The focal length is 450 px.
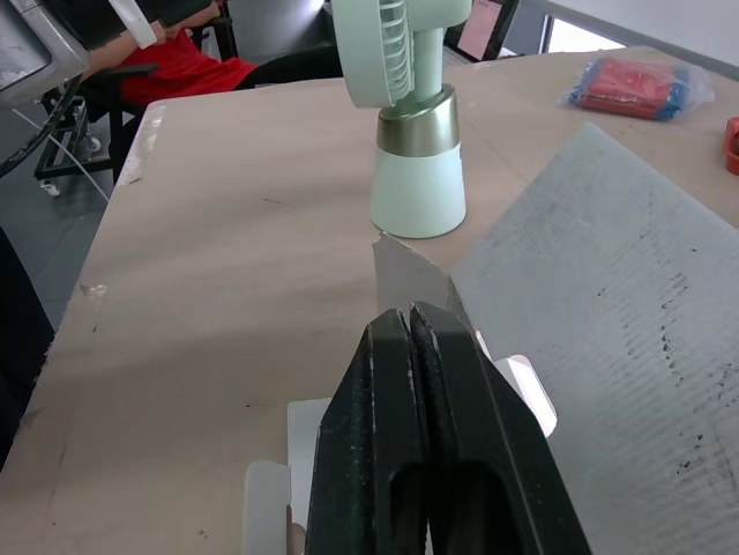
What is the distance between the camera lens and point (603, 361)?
125 mm

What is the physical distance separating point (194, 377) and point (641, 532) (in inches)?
9.16

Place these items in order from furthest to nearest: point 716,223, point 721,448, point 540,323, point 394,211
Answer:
point 394,211, point 540,323, point 716,223, point 721,448

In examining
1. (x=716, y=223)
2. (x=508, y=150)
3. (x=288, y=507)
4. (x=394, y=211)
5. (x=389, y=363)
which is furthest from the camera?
(x=508, y=150)

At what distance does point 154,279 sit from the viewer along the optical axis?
1.107 feet

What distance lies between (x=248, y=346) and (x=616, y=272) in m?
0.214

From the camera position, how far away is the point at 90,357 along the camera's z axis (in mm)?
281

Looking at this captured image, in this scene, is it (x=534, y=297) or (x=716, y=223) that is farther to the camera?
(x=534, y=297)

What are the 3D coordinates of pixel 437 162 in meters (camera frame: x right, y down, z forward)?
(0.048, -0.085, 0.332)

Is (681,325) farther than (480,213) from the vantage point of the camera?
No

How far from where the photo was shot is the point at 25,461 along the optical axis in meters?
0.229

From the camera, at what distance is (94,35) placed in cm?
21.8

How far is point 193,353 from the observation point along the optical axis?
11.01 inches

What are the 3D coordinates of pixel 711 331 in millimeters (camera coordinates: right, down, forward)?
(81, 13, 106)

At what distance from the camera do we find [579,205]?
0.157m

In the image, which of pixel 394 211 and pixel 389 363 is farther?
pixel 394 211

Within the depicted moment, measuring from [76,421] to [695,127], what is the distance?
0.624 metres

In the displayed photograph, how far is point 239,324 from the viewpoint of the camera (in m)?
0.296

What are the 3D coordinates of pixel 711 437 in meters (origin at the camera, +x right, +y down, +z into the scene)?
(0.074, 0.035, 0.097)

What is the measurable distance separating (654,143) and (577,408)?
1.495 ft

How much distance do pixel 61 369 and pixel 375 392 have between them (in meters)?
0.286

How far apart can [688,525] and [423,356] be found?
7.3cm

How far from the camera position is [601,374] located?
4.88 inches
